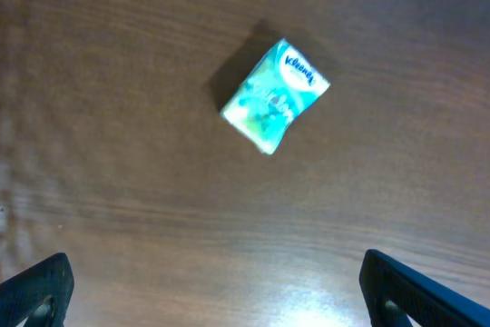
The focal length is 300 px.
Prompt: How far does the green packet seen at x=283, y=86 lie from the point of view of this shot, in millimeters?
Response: 226 mm.

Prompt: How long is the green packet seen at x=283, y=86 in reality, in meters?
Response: 0.075 m.

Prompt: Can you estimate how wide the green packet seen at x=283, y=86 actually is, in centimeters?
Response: 4.8 cm.

